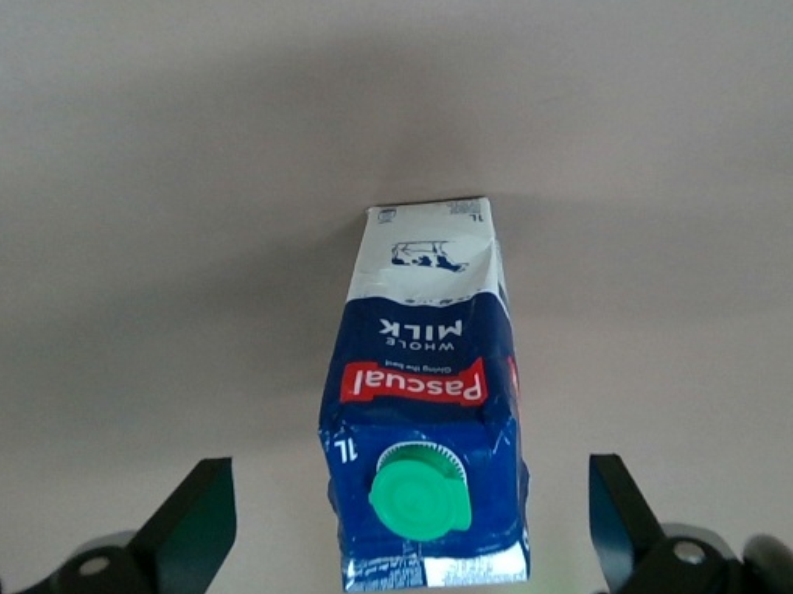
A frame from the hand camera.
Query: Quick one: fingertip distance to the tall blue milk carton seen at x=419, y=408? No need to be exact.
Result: The straight-line distance between the gripper tips and the tall blue milk carton seen at x=419, y=408 is 2 inches.
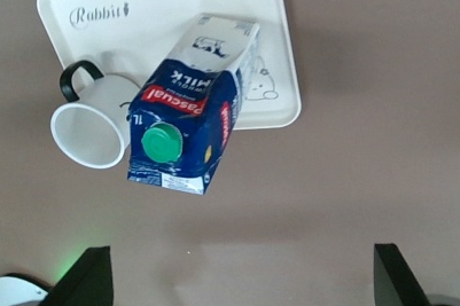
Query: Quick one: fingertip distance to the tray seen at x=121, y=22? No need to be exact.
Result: The straight-line distance between the gripper tips and the tray seen at x=121, y=22 is 18 inches.
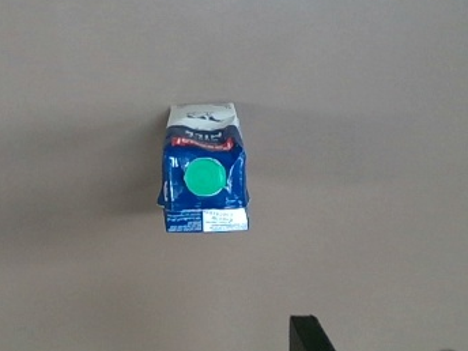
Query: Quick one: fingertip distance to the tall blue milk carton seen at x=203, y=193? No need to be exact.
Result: The straight-line distance between the gripper tips and the tall blue milk carton seen at x=203, y=193 is 11 inches.
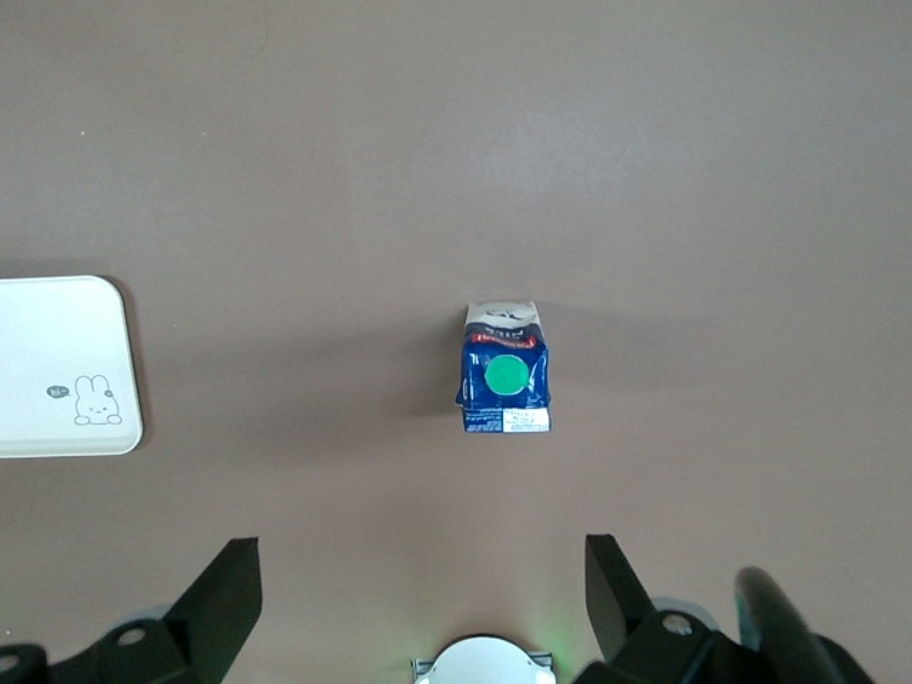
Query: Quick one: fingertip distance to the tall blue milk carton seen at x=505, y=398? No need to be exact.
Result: The straight-line distance between the gripper tips and the tall blue milk carton seen at x=505, y=398 is 11 inches.
